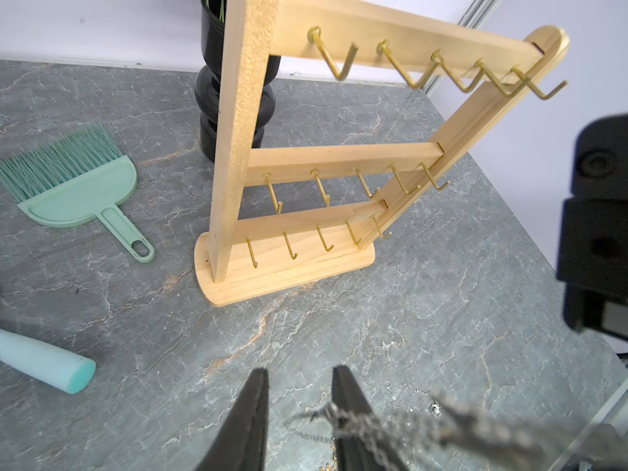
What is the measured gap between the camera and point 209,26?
0.819 feet

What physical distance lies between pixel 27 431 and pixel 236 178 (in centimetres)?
26.3

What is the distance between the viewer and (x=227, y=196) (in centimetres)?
17.7

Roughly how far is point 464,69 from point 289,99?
411 mm

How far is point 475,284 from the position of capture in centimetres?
46.9

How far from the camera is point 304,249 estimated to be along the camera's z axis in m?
0.364

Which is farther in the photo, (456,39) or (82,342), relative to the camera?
(82,342)

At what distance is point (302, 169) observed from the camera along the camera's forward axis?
198mm

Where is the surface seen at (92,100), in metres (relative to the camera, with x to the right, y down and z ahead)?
(-0.324, -0.185, 0.362)

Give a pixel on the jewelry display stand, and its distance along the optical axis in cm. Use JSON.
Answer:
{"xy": [237, 163], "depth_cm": 15.5}

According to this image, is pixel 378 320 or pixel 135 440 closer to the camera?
pixel 135 440

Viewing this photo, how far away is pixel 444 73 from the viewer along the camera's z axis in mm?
169

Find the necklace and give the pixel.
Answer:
(364, 422)

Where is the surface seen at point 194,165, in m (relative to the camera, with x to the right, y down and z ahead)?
(-0.176, -0.096, 0.373)

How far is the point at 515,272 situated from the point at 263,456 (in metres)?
0.587

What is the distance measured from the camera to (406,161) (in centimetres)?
25.2

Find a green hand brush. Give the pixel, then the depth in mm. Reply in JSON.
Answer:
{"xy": [78, 183], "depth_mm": 295}

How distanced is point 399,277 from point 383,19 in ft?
1.124

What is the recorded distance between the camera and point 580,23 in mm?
539
